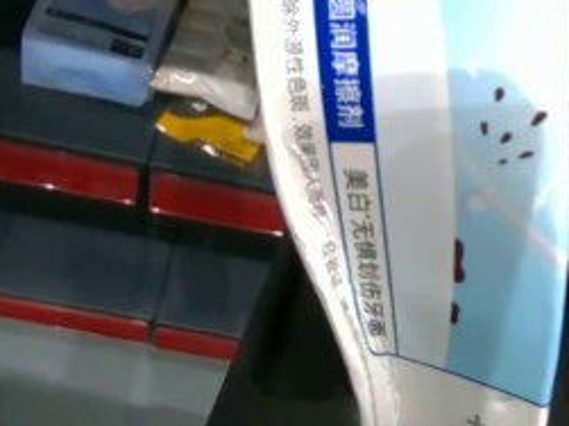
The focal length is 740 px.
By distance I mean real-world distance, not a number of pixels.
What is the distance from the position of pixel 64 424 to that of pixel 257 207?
0.579 m

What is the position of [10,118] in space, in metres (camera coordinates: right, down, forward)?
(-0.262, -0.089, 0.740)

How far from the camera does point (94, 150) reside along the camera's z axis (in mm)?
740

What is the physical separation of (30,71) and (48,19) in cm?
5.3

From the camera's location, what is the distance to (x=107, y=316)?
3.590 feet

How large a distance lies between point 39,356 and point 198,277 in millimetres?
269

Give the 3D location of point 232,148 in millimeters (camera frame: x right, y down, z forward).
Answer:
(-52, -63, 744)

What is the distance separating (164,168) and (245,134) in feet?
0.280

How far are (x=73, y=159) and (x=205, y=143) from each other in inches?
4.94

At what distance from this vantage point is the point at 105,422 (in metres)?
1.140

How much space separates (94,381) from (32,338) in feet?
0.369

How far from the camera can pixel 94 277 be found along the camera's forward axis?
1.103 meters

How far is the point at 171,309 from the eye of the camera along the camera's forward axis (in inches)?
43.28

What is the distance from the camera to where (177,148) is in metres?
0.749

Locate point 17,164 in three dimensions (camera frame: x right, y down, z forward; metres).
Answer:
(-0.259, -0.047, 0.750)

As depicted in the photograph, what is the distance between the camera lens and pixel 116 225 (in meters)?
1.125

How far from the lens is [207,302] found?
3.628 feet

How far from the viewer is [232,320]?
43.13 inches
